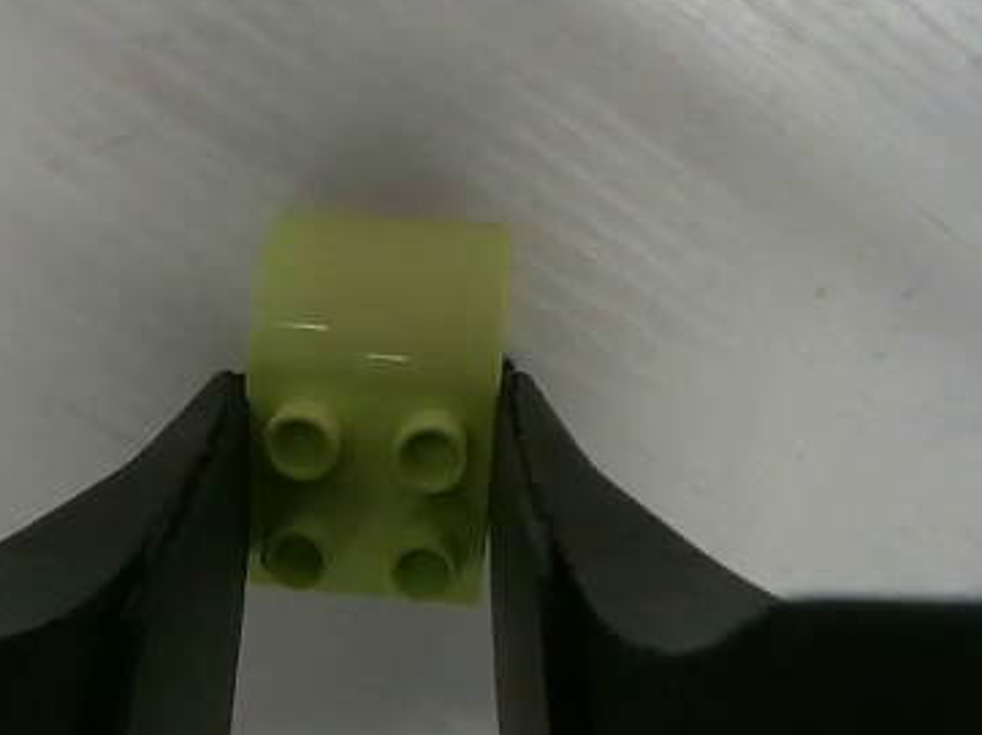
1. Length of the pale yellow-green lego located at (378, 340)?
It's 0.048 m long.
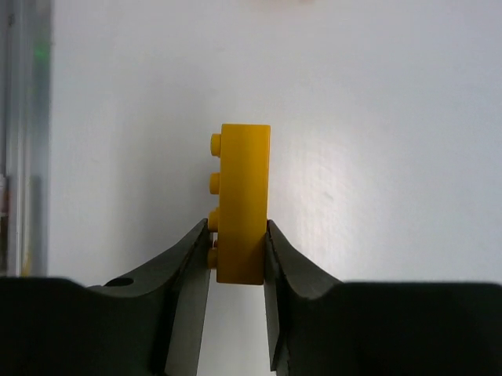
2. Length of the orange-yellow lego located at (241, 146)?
It's 0.066 m long.
